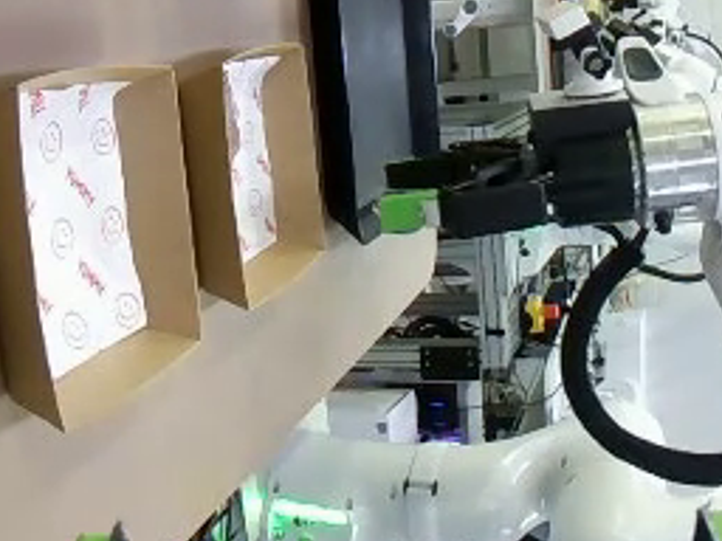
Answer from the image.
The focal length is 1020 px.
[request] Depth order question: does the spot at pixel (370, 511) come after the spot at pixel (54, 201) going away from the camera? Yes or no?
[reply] yes
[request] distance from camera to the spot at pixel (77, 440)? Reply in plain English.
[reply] That's 0.461 m.
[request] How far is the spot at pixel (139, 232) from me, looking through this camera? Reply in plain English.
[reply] I'd estimate 0.511 m.
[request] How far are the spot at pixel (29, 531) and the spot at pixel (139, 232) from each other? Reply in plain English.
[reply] ~0.164 m
